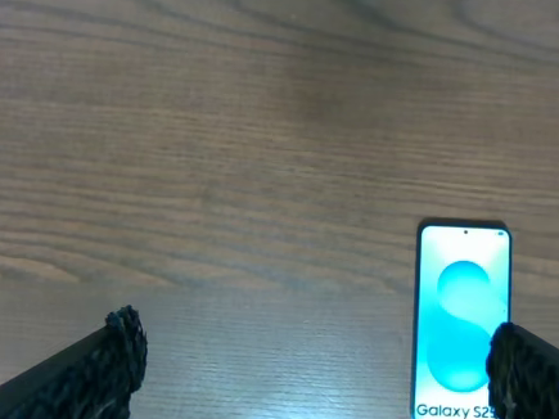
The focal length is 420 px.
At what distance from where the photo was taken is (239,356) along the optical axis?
0.33 meters

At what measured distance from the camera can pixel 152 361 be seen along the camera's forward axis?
0.34 metres

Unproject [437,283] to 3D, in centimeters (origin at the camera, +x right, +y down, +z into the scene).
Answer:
(12.5, 5.8, 32.0)

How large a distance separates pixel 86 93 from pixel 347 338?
0.29 meters

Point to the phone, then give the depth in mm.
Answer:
[459,320], 317 mm

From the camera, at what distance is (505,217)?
12.92 inches

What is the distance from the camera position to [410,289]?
1.077ft

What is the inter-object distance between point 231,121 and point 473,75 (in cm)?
20.6

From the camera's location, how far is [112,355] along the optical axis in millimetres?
91

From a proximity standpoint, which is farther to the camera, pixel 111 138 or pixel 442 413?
pixel 111 138

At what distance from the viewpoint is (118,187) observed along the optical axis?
0.34m

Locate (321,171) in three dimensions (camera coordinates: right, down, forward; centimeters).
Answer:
(3.5, -3.1, 33.8)

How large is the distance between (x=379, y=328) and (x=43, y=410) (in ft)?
0.95

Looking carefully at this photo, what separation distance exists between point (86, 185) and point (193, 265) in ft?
0.35

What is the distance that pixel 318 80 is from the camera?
34.2cm

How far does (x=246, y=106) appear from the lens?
34.4 centimetres

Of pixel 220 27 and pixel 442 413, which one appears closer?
pixel 442 413
